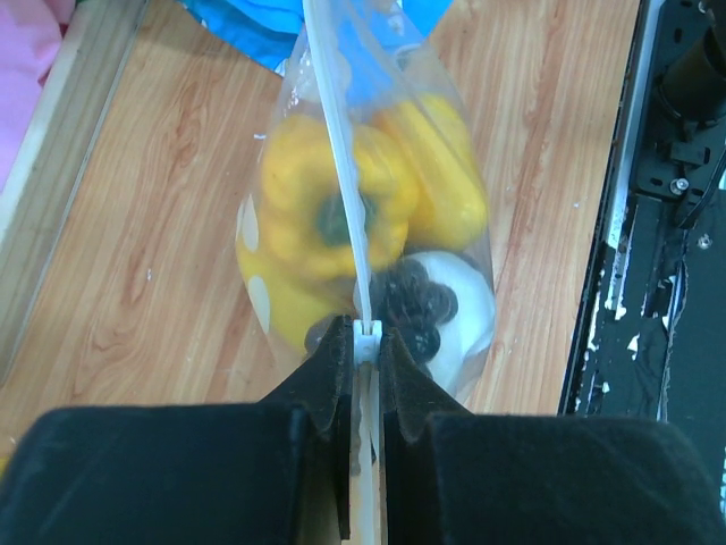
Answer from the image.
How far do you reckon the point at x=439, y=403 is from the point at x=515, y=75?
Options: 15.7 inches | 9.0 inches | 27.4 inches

15.7 inches

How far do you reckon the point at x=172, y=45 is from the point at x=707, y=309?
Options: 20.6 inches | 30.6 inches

20.6 inches

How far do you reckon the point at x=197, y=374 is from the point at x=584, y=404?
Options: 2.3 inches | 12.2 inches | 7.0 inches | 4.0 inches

12.2 inches

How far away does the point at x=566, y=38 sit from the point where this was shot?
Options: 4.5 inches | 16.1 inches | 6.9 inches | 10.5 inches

16.1 inches

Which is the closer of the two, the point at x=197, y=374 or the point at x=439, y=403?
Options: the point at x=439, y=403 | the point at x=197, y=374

the point at x=439, y=403

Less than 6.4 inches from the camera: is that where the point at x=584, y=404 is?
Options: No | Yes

No

